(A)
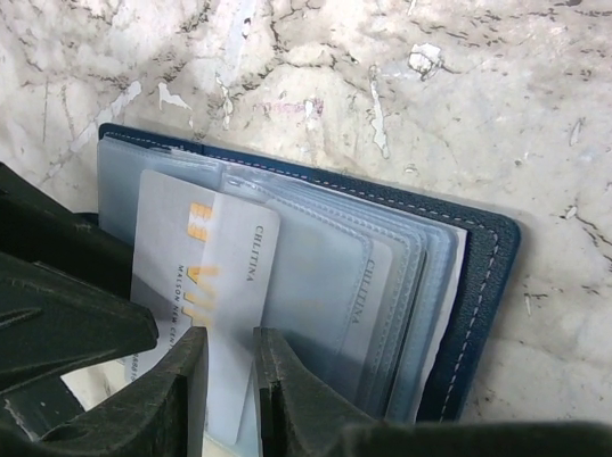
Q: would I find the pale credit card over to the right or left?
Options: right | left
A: left
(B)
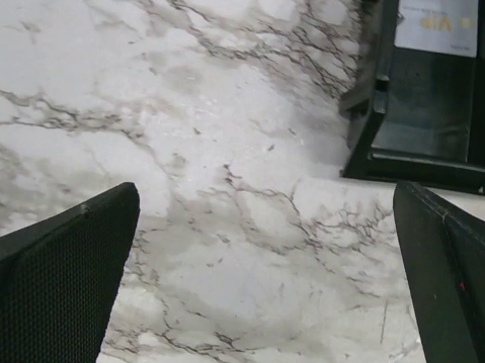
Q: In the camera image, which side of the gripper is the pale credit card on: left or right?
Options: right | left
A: right
